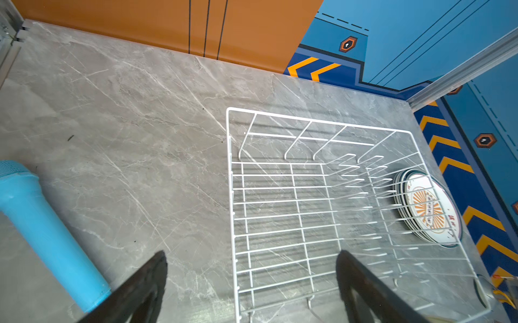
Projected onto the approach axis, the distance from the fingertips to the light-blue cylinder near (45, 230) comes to 10.9cm.
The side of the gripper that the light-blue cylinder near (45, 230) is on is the left.
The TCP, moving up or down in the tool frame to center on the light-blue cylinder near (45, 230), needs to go 9.2cm down.
